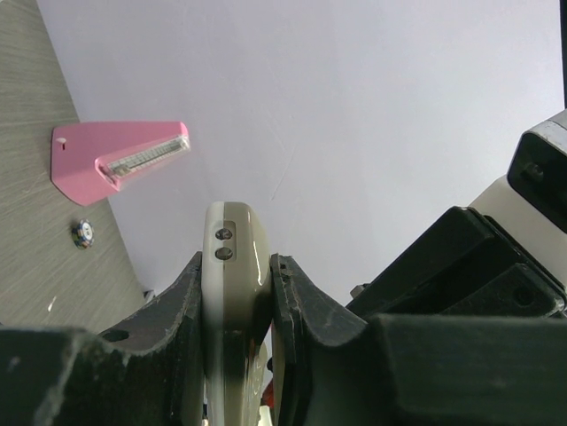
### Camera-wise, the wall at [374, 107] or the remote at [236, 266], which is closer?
remote

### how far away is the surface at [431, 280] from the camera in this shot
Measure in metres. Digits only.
0.190

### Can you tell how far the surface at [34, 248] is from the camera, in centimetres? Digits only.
44.9

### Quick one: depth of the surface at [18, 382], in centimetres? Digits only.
2.9

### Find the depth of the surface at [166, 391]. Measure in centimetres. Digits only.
5.9

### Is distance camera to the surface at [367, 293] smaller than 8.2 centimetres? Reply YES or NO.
NO.

